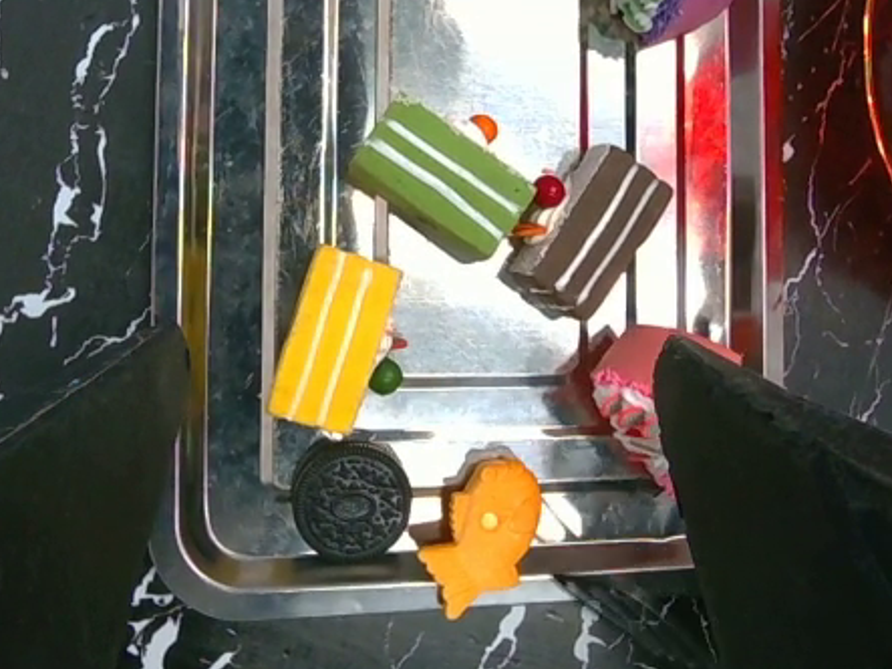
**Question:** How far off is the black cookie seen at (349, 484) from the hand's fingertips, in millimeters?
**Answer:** approx. 167 mm

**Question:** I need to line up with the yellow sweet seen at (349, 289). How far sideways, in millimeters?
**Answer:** left 27 mm

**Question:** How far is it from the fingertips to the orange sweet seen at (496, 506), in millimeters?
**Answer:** approx. 176 mm

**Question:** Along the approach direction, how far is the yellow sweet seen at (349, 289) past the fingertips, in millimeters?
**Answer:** approx. 92 mm

